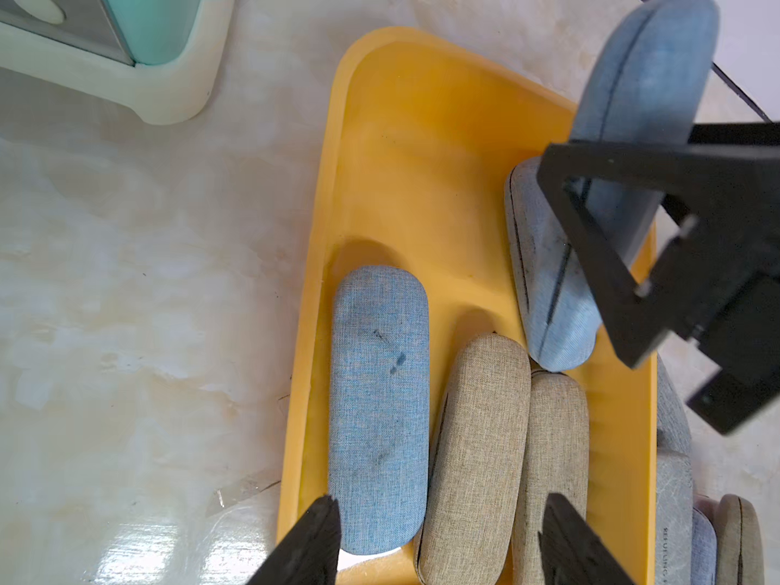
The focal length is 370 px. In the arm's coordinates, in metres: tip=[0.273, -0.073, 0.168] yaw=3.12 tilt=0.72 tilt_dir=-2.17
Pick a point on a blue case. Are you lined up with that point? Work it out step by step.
Blue case: at (378, 407)
Where the gripper would land if lowered straight down: (340, 437)
Error right in the picture: about 0.020 m
Error up in the picture: about 0.014 m
Picture right, in the arm's axes = (cos(yaw), sin(yaw)) = (cos(3.12), sin(3.12)) = (-1.000, 0.022)
Picture up, in the arm's axes = (-sin(yaw), cos(yaw)) = (-0.022, -1.000)
Move = error right * picture right + error up * picture up = 0.020 * (-1.000, 0.022) + 0.014 * (-0.022, -1.000) = (-0.020, -0.014) m
Target = tip + move = (0.273, -0.073) + (-0.020, -0.014) = (0.253, -0.087) m
Distance to move = sqrt((-0.020)^2 + (-0.014)^2) = 0.024 m
Lined up (within 0.02 m)? 0.024 >= 0.02, so no
